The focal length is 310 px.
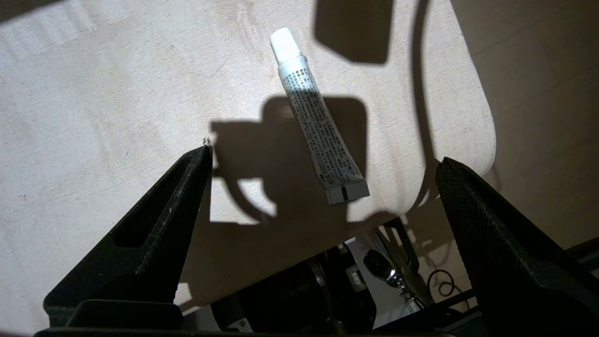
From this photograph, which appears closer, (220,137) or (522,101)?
(220,137)

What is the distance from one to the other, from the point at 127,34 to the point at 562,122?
1028 millimetres

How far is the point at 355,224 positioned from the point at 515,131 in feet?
2.833

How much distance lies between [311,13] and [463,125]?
0.080m

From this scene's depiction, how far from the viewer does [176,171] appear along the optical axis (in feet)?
0.315

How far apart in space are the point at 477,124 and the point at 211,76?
0.376 ft

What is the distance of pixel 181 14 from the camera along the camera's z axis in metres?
0.117

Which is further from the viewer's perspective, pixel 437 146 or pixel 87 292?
pixel 437 146

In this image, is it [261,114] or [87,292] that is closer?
[87,292]

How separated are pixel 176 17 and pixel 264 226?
0.090 m

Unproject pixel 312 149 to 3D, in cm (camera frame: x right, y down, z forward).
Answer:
(0.6, -1.0, 12.4)

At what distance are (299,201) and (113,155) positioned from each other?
7.7 cm

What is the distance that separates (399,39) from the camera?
12.4 cm

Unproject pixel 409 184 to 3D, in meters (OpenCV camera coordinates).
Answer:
(0.049, 0.005, 0.134)

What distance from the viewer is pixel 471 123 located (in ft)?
0.432

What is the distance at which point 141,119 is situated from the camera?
0.396 ft

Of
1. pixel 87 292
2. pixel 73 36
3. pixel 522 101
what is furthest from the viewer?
pixel 522 101

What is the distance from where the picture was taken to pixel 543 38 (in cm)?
77.5

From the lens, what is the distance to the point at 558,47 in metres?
0.770

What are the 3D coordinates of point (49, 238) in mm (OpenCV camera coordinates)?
(-100, 26, 122)

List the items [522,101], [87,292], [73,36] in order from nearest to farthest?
[87,292] → [73,36] → [522,101]

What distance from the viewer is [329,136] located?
121 millimetres

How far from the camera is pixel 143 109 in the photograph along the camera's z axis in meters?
0.120
